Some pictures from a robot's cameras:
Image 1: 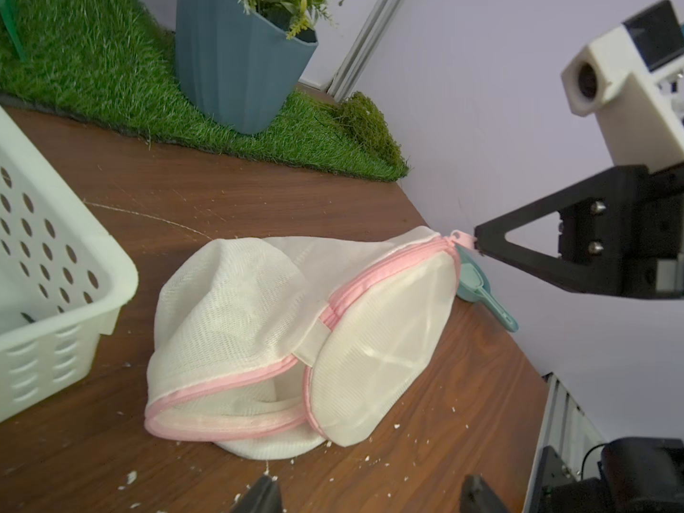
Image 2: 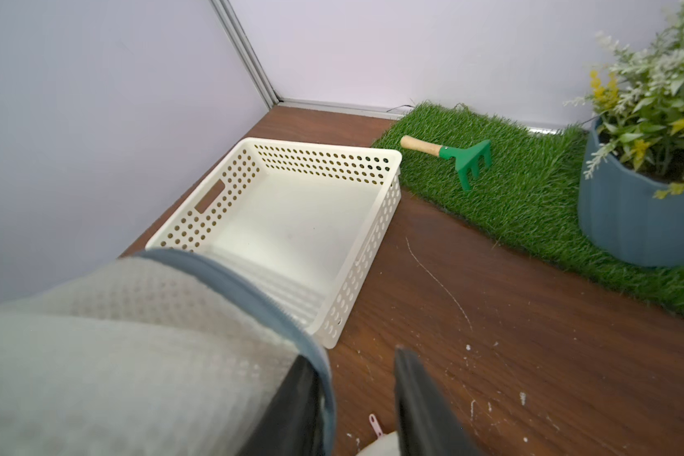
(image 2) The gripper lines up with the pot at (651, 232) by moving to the right.
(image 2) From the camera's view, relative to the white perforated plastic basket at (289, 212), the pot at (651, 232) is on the right.
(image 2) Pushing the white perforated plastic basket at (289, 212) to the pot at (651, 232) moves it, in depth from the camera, closer
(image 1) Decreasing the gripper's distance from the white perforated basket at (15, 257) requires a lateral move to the left.
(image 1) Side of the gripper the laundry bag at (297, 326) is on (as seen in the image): left
